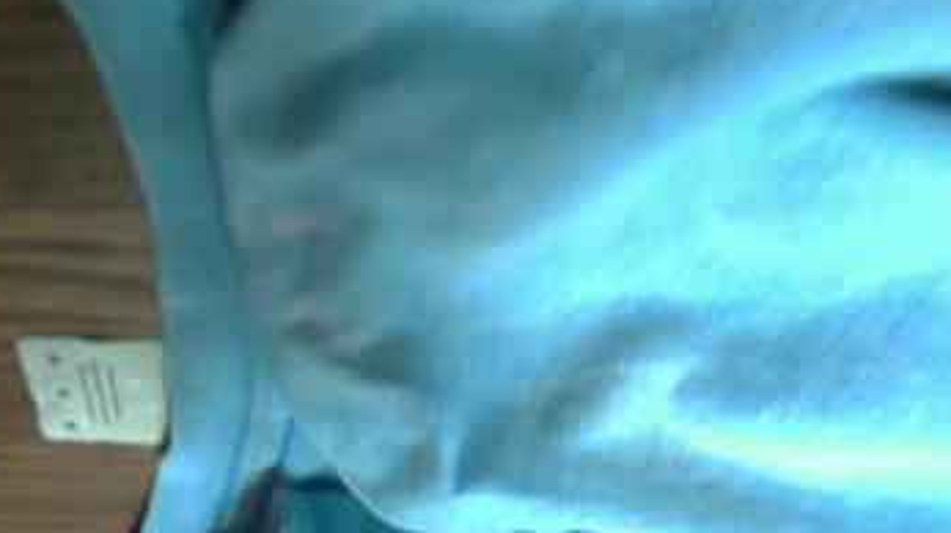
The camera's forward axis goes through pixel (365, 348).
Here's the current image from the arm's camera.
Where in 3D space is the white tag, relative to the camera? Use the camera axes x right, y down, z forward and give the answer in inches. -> (-1.9, 0.2, 6.1)
